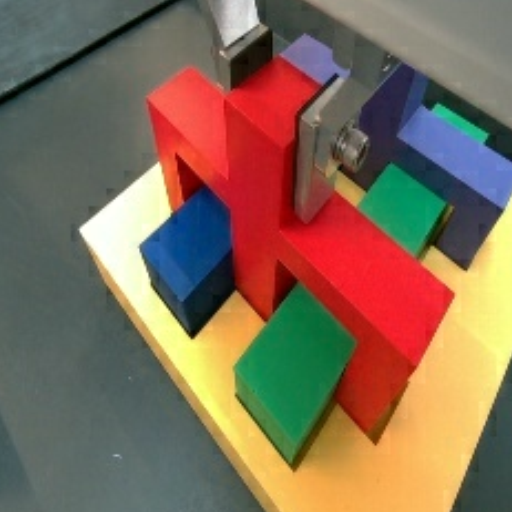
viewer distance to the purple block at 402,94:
18.8 centimetres
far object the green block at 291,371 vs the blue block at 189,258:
The blue block
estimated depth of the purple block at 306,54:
23.6 centimetres
